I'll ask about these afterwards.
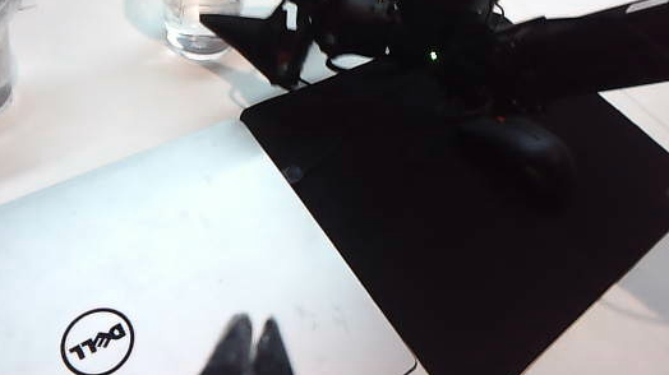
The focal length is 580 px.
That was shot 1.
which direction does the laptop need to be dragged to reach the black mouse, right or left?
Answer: right
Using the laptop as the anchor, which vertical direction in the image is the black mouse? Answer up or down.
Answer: up
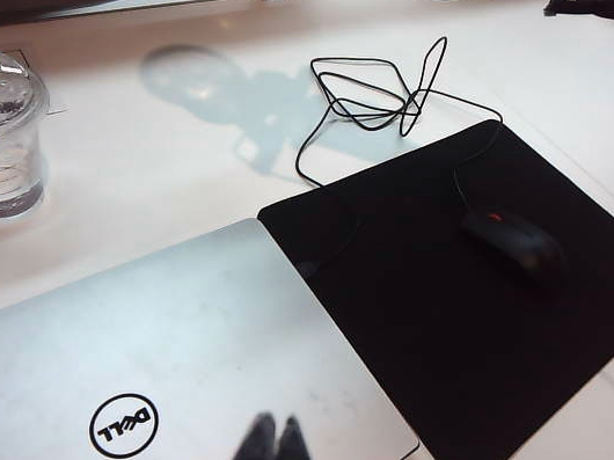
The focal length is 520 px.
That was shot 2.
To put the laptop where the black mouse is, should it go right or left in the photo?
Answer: right
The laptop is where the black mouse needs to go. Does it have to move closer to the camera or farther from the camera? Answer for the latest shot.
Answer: closer
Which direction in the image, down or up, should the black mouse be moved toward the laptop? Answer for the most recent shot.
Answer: down
